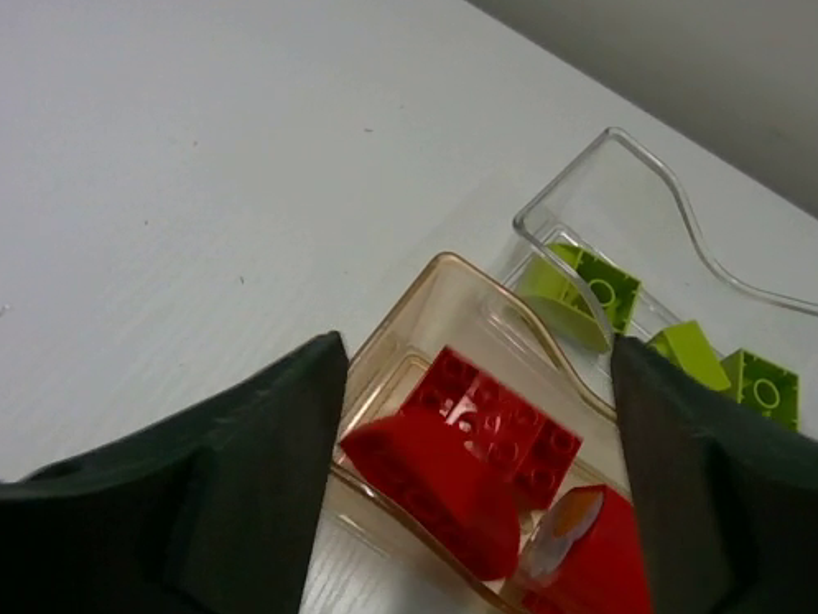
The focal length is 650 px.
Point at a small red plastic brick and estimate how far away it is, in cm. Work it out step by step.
Location: (417, 460)
Edge pixels: (373, 422), (518, 549)
Apparent span = √((518 − 373)² + (549 − 422)²) = 193 px
True span ≈ 6.0 cm
Distance = focal length × true span / apparent span = 650 × 6.0 / 193 = 20.2 cm
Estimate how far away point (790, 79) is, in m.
0.386
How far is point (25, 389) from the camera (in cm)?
20.9
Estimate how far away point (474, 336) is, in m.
0.250
